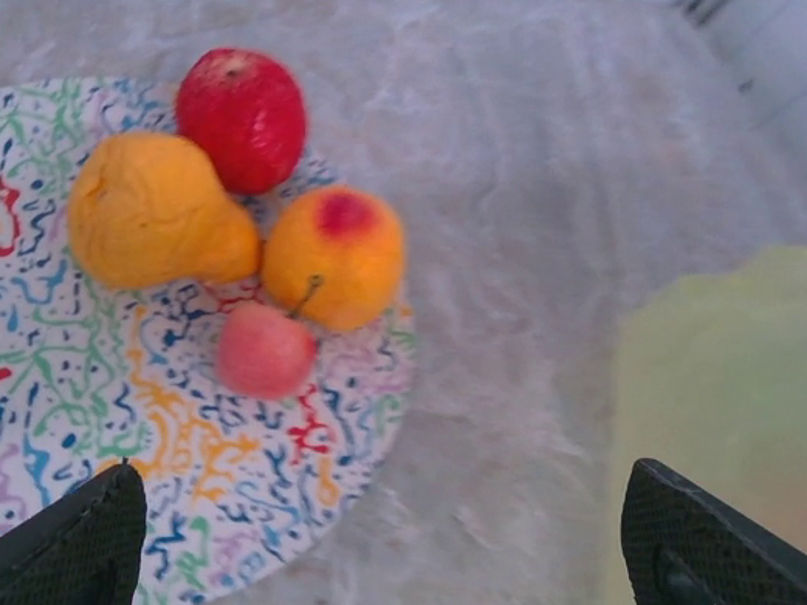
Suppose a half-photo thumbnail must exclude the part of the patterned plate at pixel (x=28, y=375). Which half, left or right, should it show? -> right
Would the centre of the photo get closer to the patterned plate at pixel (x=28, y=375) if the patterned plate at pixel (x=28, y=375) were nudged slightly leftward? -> no
